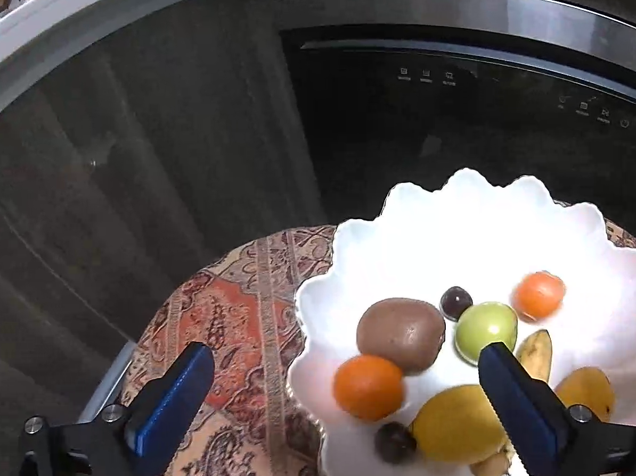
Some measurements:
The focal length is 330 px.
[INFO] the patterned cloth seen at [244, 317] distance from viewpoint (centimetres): 29.6
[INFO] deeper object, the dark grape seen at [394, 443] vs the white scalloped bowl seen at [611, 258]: white scalloped bowl
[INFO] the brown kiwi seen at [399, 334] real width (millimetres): 59
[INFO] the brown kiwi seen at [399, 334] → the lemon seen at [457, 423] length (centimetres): 7.0
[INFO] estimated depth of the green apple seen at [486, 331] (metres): 0.203
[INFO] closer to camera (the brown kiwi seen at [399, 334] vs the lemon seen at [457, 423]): lemon
